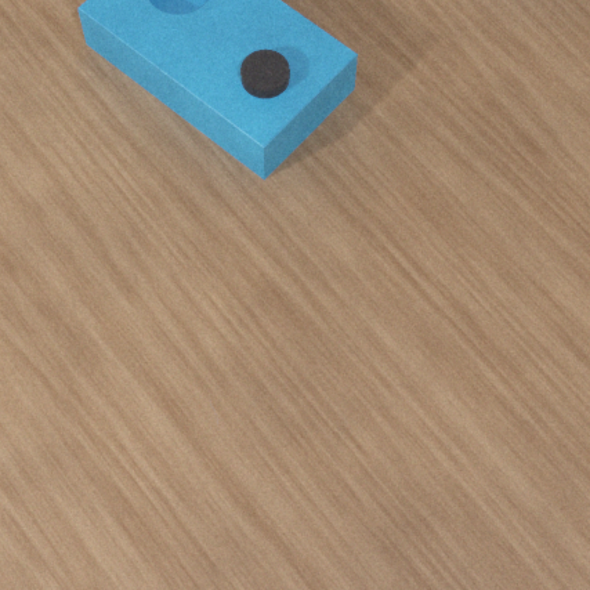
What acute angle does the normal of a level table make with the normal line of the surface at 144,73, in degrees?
90°
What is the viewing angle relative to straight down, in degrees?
23°
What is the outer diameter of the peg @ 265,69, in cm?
2.0 centimetres
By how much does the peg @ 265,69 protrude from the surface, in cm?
0.6 centimetres
